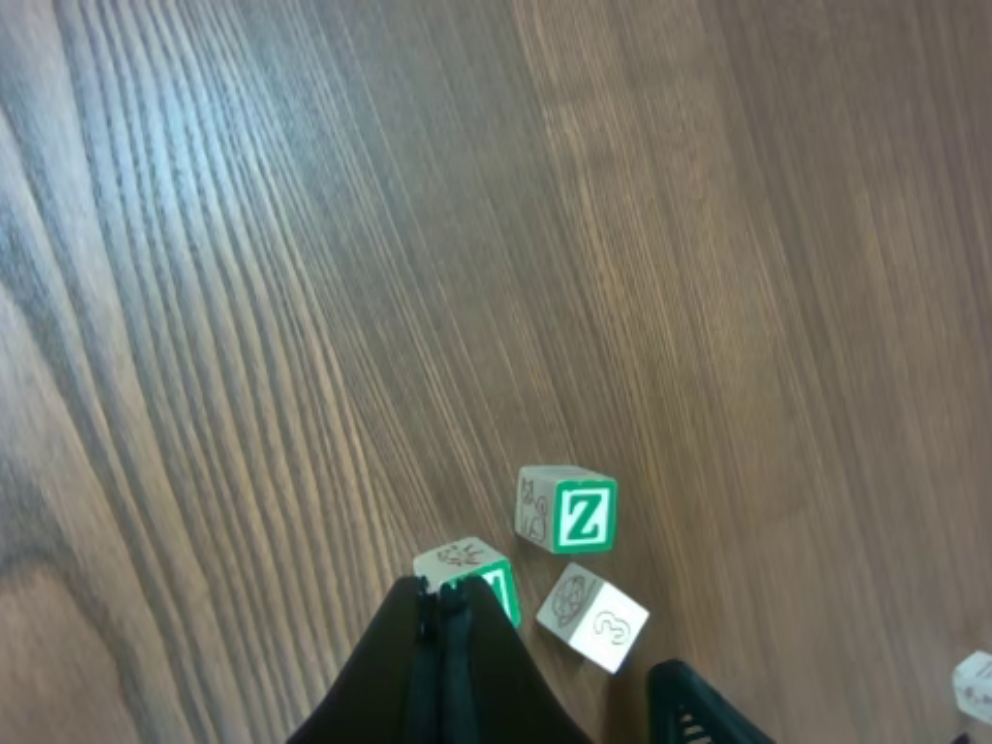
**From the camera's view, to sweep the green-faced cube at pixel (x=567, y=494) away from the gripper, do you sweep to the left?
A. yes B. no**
B

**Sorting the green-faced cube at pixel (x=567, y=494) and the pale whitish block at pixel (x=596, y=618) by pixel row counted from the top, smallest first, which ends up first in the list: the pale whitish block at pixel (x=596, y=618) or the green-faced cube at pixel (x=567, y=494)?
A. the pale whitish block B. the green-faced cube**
B

